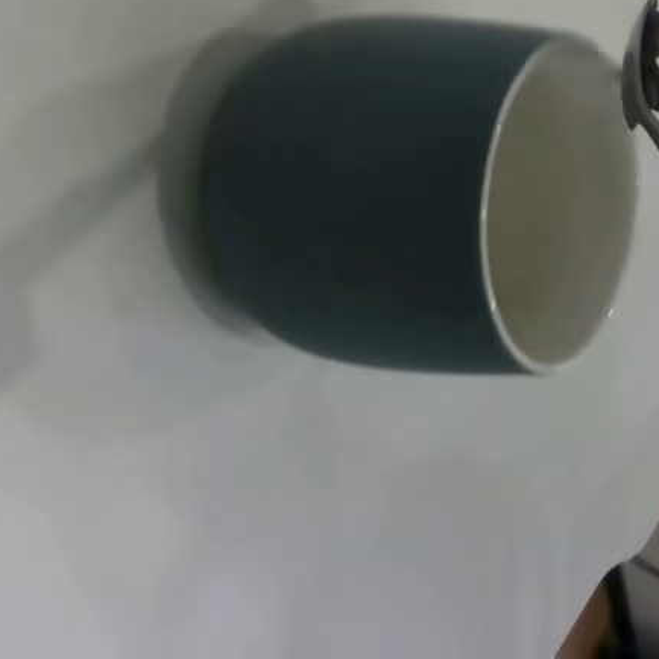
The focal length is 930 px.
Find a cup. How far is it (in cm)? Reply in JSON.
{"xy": [419, 181], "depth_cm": 20.0}
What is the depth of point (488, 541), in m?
0.405
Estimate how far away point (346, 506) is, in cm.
32.0
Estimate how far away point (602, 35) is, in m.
0.437
